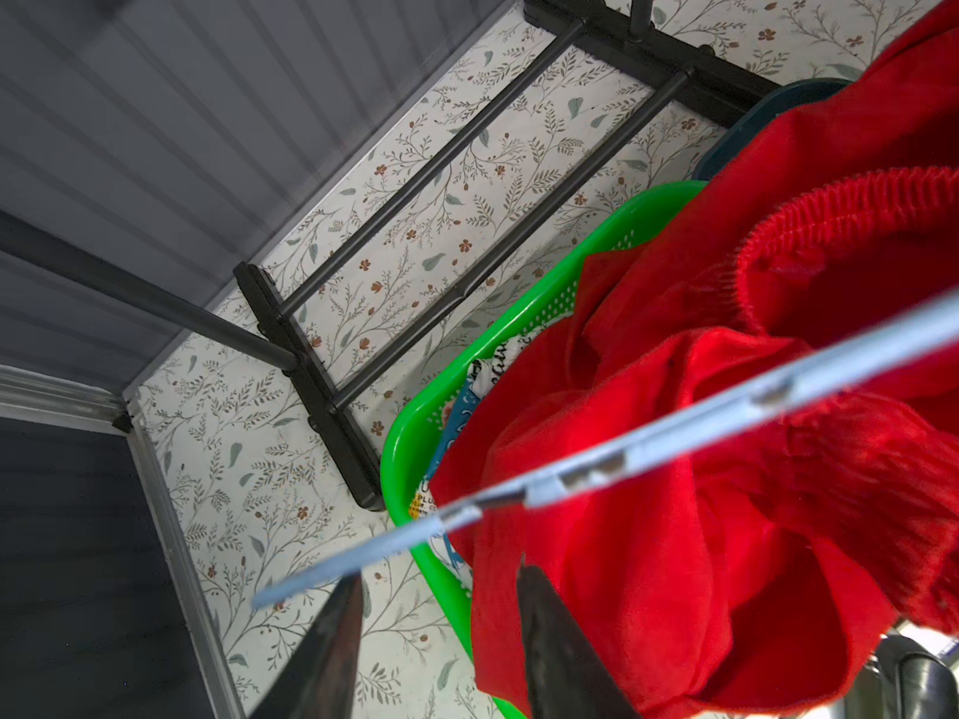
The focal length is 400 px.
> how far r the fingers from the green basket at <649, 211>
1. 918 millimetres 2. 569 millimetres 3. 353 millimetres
3. 353 millimetres
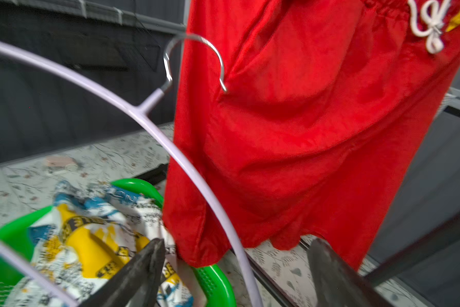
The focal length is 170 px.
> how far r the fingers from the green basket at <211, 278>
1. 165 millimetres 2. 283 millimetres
2. 283 millimetres
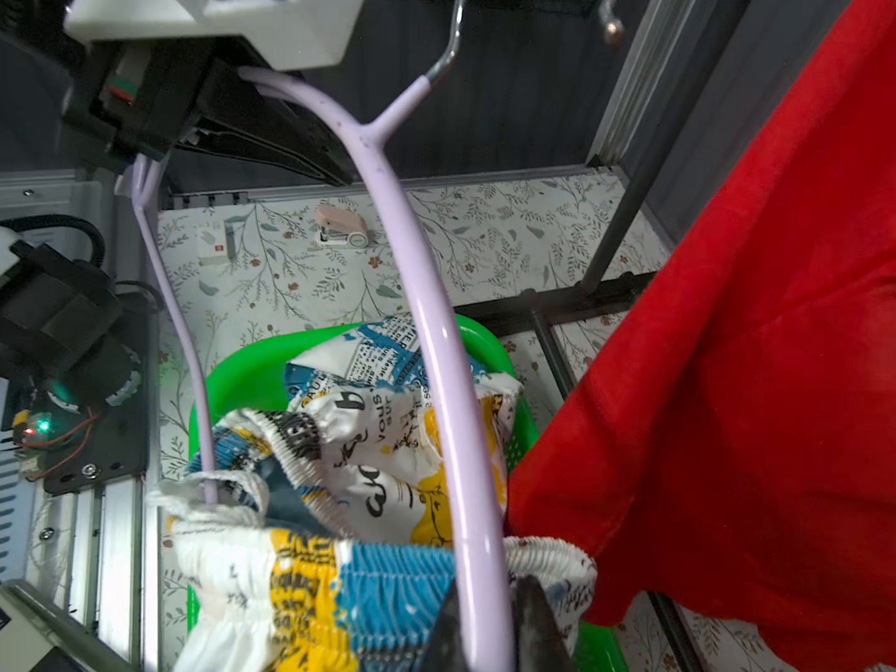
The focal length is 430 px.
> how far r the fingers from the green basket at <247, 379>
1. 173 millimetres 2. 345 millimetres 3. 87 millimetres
2. 345 millimetres
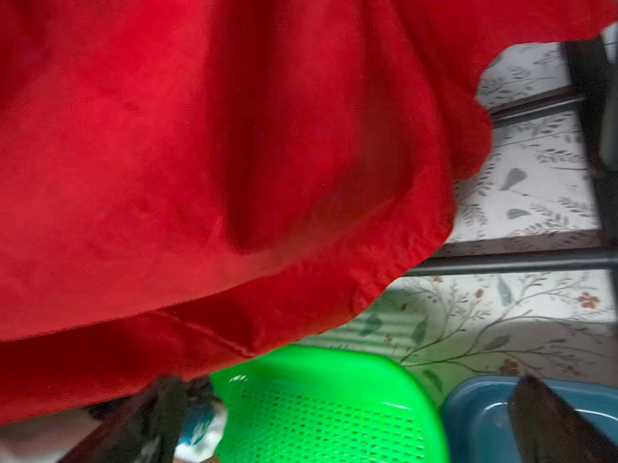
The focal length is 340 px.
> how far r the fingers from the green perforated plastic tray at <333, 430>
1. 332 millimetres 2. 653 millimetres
1. 332 millimetres
